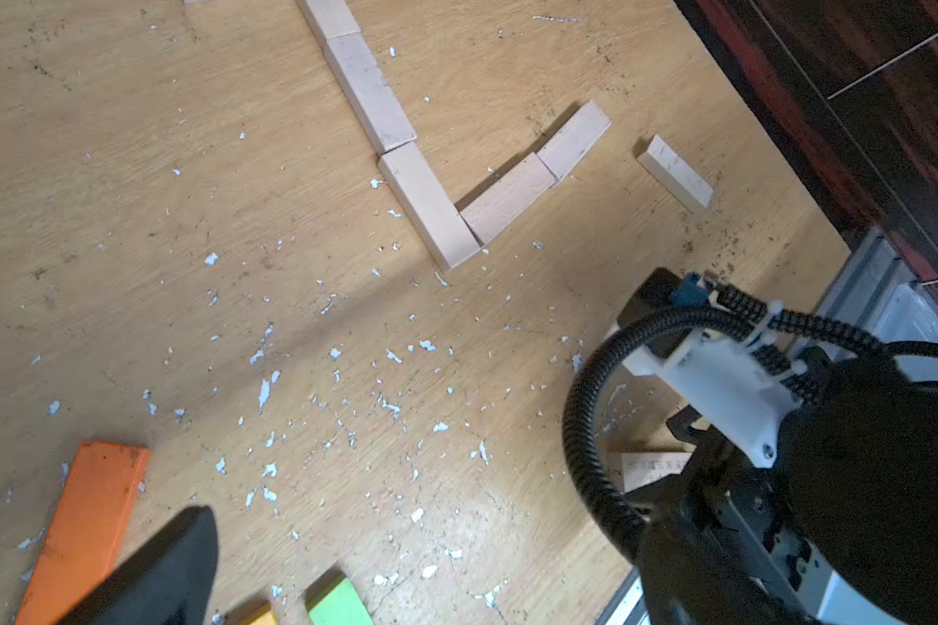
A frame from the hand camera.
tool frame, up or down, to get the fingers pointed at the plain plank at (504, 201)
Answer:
down
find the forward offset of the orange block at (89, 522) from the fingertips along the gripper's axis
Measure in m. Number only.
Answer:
0.078
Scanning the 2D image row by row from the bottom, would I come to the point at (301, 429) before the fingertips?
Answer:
no
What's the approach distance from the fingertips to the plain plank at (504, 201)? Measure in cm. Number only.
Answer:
26.9
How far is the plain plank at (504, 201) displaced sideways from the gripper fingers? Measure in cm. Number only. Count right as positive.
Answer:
6.6
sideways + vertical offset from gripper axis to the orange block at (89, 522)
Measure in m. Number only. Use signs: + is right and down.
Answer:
-0.154, 0.106
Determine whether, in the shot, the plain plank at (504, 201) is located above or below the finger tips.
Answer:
above
